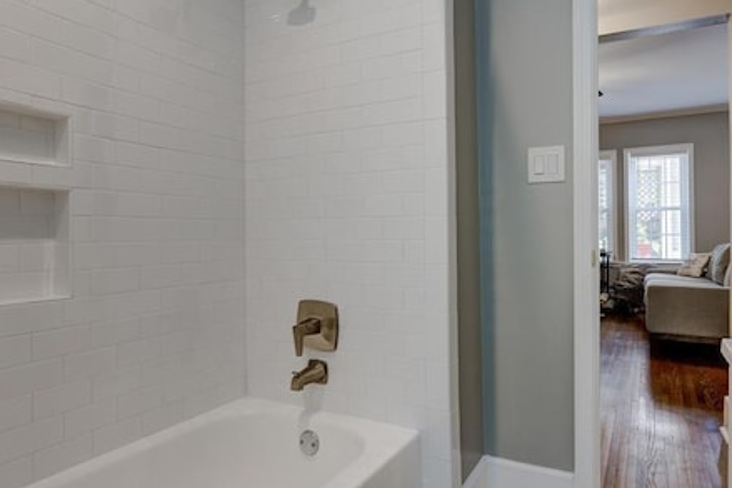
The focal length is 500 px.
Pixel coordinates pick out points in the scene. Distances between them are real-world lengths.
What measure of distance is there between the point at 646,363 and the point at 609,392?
91cm

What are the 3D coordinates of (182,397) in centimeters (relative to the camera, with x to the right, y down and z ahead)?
(-63, 53, 174)

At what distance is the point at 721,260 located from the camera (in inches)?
169

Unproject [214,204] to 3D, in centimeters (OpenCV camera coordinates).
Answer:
(-56, -15, 187)

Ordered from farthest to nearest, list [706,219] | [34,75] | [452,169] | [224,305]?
[706,219]
[224,305]
[452,169]
[34,75]

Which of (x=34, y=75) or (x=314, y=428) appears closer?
(x=34, y=75)

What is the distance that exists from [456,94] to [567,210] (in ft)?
1.86

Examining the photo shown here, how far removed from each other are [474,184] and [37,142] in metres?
1.37

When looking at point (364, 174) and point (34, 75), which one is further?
point (364, 174)

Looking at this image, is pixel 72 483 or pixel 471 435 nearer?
pixel 72 483

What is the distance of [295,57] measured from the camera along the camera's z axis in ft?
6.12

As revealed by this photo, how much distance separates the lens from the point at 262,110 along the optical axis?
76.7 inches

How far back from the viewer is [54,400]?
4.50ft

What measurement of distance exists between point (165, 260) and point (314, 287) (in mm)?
515

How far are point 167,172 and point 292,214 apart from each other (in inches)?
17.8

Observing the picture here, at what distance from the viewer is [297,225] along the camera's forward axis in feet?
6.17

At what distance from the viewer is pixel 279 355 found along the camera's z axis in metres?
1.93

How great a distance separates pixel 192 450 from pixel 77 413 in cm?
40

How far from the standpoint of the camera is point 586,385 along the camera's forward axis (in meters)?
1.70

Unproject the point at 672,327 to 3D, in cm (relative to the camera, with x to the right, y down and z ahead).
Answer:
(258, 70, 407)

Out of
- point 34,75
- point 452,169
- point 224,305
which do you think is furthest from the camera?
point 224,305

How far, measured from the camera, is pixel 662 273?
5.10 meters

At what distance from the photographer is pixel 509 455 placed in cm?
184
